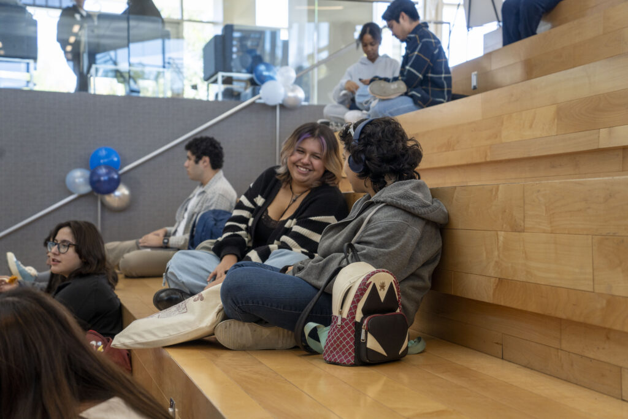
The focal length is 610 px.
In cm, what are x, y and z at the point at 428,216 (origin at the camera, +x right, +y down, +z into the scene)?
(32, 2, 169)

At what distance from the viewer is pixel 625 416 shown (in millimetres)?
1195

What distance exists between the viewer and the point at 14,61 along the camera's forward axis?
466cm

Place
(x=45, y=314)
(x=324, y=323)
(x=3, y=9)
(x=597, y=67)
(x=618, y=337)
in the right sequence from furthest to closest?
(x=3, y=9)
(x=597, y=67)
(x=324, y=323)
(x=618, y=337)
(x=45, y=314)

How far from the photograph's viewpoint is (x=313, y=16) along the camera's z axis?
538 cm

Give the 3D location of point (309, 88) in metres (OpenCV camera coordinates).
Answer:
(-0.04, -1.08, 5.45)

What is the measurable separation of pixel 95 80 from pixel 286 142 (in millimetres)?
3072

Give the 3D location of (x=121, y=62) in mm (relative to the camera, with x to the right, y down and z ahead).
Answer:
(-1553, -1180, 4914)

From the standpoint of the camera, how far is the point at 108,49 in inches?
192

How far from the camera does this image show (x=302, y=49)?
17.6 feet

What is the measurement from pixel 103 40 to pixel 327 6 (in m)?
1.93

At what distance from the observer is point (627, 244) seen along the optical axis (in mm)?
1230

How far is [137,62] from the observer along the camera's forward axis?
16.3 ft

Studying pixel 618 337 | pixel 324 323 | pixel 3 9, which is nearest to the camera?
pixel 618 337

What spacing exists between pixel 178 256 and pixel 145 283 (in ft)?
3.20

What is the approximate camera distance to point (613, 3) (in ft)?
9.14

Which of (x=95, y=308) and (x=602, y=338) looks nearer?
(x=602, y=338)

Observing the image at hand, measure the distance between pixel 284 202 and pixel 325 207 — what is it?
0.90 feet

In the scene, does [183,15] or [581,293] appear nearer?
[581,293]

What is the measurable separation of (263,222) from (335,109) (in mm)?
1933

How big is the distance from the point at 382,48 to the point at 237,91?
1.33 metres

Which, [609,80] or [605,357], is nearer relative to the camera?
[605,357]

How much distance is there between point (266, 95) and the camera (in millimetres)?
5090
